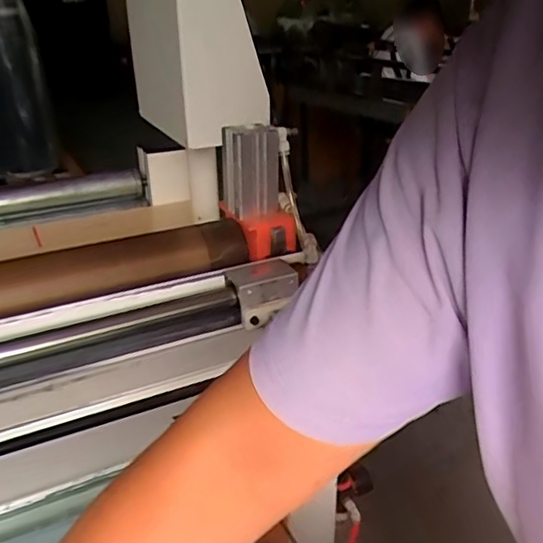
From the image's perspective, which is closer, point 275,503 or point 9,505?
point 275,503

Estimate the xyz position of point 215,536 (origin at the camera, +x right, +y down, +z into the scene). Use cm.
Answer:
(-3.2, 15.0, 32.2)

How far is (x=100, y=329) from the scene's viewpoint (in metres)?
0.563

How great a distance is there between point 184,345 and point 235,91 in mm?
449

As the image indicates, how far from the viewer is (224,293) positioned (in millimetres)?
612

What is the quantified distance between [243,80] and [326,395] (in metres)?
0.704

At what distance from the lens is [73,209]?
1.097 m

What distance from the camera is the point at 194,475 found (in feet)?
1.029

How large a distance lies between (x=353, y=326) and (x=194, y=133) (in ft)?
1.994

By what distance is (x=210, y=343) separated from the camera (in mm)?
608

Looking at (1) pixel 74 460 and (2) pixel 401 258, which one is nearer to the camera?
(2) pixel 401 258

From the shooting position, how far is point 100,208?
111.4cm

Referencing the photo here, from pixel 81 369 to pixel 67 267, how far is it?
131mm

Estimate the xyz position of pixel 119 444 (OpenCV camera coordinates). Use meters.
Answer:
(-0.174, 0.198, 0.651)

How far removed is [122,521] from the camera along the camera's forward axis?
31.0 cm

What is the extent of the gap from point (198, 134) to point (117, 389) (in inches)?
15.62

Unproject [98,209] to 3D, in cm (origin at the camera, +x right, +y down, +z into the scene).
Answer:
(-33.9, -12.2, 111.4)

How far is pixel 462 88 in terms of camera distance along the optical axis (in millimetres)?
214

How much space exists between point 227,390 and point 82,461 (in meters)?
0.383

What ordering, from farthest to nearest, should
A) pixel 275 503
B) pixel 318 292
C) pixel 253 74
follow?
pixel 253 74, pixel 275 503, pixel 318 292

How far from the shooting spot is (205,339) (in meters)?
0.604

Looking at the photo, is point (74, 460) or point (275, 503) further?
point (74, 460)

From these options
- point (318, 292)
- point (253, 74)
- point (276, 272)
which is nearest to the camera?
point (318, 292)
